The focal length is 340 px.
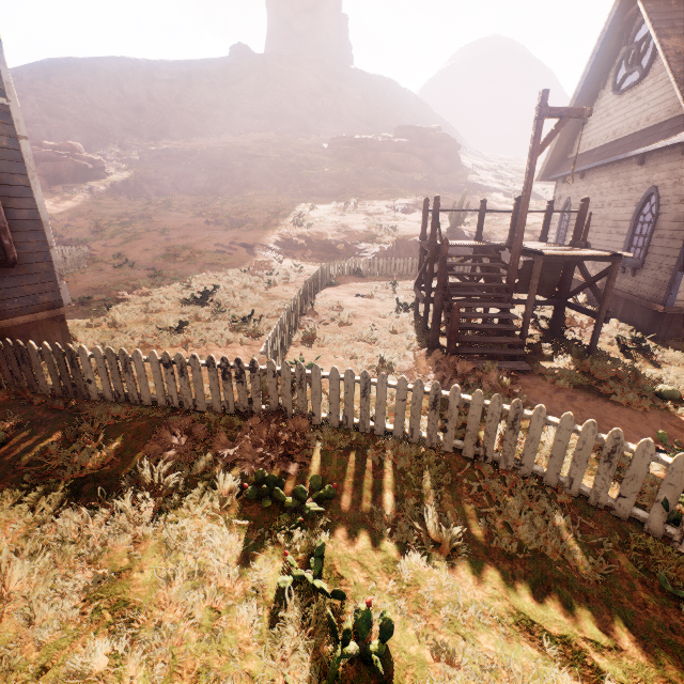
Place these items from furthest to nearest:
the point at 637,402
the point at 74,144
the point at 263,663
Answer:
1. the point at 74,144
2. the point at 637,402
3. the point at 263,663

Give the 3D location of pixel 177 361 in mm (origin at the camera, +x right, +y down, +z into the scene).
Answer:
(-2633, 317, 5488)

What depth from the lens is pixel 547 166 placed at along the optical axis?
1652 cm

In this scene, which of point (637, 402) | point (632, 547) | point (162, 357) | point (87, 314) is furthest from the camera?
point (87, 314)

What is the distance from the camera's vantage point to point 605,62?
41.2ft

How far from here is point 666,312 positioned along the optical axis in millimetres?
9117

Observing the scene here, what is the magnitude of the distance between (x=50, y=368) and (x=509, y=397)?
808 cm

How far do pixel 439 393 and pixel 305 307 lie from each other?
290 inches

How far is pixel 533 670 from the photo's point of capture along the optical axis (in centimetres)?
237

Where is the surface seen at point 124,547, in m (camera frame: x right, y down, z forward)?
(-2.22, 2.10, 3.49)

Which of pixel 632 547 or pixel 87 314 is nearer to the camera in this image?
pixel 632 547

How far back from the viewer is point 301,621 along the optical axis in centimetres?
274

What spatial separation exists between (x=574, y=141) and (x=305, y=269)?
47.2 feet

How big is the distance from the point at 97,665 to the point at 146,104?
6894cm

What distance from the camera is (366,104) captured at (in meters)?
63.2

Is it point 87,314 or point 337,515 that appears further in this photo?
point 87,314

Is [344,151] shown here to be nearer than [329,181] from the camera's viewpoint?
No

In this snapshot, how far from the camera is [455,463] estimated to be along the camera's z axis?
15.5 ft

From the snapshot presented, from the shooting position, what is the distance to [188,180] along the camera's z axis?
4044 cm

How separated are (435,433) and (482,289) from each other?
7401mm

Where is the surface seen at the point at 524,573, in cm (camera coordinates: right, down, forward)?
(170, 216, 319)

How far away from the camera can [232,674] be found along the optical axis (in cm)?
242

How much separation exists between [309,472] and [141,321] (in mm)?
8827
